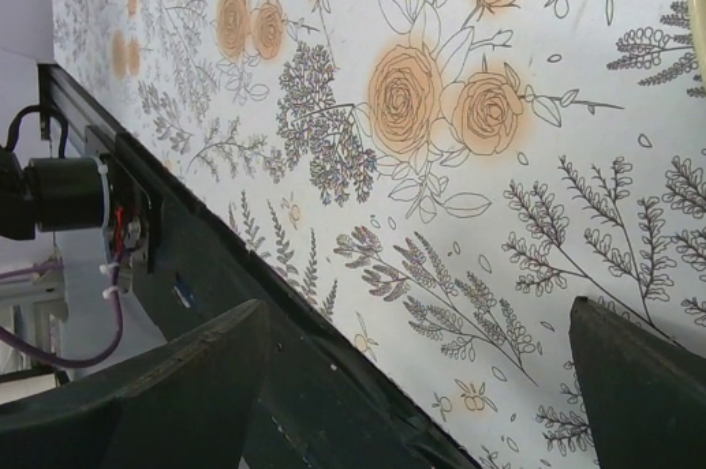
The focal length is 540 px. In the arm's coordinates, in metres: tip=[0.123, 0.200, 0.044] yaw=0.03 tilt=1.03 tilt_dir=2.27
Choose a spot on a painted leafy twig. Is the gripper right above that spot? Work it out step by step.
Painted leafy twig: at (456, 312)
Where the gripper would land: (500, 292)
Gap right in the image ≈ -0.019 m
Gap up in the image ≈ -0.010 m
Image right, in the arm's axes = (cos(yaw), sin(yaw)) = (cos(0.03), sin(0.03)) = (1.000, 0.030)
Image up, in the arm's axes = (-sin(yaw), cos(yaw)) = (-0.030, 1.000)
Move = gap right · image right + gap up · image up = -0.019 · (1.000, 0.030) + (-0.010) · (-0.030, 1.000) = (-0.019, -0.011) m
Goal = tip + move = (0.123, 0.200) + (-0.019, -0.011) = (0.104, 0.189) m
Length of the move = √((-0.019)² + (-0.011)²) = 0.022 m
Lined up (within 0.02 m)? 0.022 ≥ 0.02, so no
